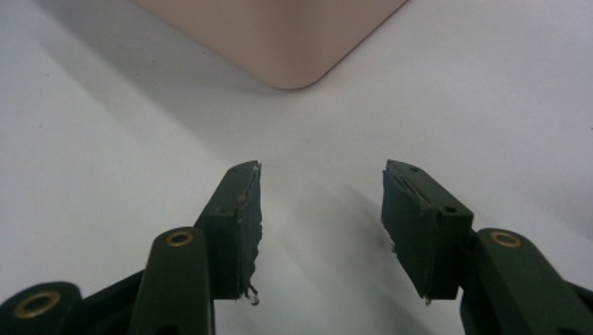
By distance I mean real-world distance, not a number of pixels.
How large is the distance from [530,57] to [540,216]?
86 mm

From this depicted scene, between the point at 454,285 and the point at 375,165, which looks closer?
the point at 454,285

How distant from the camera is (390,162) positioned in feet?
0.32

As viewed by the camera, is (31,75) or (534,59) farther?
(31,75)

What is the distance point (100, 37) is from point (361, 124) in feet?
0.59

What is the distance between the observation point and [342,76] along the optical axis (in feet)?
0.52

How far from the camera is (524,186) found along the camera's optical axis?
0.12 meters

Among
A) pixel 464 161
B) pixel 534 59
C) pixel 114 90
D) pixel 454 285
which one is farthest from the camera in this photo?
pixel 114 90

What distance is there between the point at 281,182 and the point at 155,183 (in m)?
0.06

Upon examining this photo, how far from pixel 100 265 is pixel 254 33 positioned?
11.5 centimetres

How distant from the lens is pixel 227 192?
3.14 inches

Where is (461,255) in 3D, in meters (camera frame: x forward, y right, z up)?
(0.069, 0.037, -0.020)

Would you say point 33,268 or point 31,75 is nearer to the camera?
point 33,268

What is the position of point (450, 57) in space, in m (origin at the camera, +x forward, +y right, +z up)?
(0.156, 0.079, 0.057)

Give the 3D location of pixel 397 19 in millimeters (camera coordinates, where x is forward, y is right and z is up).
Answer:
(175, 58, 85)

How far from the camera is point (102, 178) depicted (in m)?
0.14

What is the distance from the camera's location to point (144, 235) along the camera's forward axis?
12.7 cm

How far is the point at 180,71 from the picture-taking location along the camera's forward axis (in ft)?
0.57

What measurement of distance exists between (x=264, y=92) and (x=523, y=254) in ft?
0.42

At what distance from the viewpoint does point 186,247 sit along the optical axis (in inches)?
2.51

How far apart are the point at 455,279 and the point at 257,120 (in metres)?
0.11

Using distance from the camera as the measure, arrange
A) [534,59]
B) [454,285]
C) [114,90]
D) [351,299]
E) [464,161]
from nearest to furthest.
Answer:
[454,285]
[351,299]
[464,161]
[534,59]
[114,90]

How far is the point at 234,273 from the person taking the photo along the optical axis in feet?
0.23
